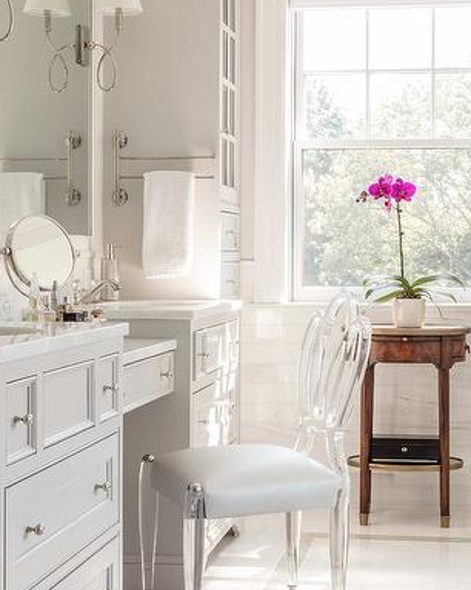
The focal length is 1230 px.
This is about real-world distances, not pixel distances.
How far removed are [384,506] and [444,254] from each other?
44.6 inches

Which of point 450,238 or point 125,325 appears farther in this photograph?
point 450,238

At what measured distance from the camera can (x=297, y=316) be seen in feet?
17.6

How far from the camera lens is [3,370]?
7.38ft

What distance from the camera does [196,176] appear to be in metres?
5.01

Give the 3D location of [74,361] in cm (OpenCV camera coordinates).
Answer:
(-35, 14, 268)

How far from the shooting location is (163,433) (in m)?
4.11

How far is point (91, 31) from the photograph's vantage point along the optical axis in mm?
4792

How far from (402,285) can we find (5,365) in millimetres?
3060

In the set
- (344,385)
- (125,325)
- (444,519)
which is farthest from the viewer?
(444,519)

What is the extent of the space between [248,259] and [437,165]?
0.93 metres

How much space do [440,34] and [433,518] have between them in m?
2.11

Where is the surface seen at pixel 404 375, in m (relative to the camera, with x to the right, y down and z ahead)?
(0.73, 0.35, 5.31)

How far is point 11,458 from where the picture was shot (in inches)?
90.3

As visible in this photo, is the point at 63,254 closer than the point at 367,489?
Yes

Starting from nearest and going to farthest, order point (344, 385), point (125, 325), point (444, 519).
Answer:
point (125, 325) → point (344, 385) → point (444, 519)

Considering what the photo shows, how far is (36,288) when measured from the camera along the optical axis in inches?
140

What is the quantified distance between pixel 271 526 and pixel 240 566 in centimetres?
72

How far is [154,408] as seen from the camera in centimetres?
411

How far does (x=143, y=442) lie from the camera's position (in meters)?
4.13

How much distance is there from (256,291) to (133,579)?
1.71 m

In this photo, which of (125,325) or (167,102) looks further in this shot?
(167,102)

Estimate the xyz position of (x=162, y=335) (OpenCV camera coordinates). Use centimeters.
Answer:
(-24, 13, 411)
